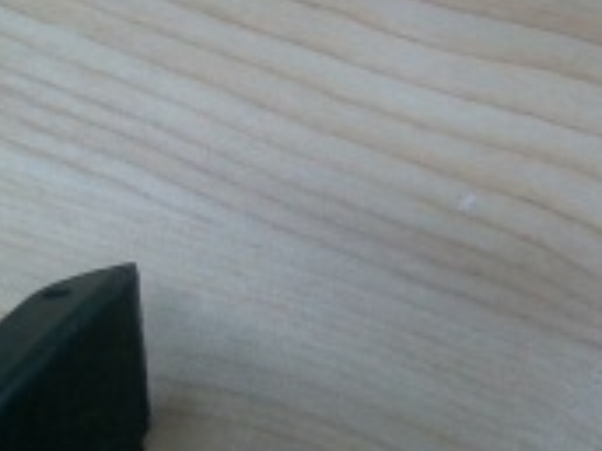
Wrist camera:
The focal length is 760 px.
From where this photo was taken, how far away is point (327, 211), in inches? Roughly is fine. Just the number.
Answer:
5
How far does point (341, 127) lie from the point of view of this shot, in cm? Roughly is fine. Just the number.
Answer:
13
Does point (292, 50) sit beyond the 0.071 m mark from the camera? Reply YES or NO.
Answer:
YES.
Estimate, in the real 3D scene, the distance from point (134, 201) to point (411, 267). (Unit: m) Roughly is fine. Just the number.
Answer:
0.04
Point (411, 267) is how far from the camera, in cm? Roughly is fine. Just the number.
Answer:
11
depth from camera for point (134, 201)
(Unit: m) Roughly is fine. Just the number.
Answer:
0.12
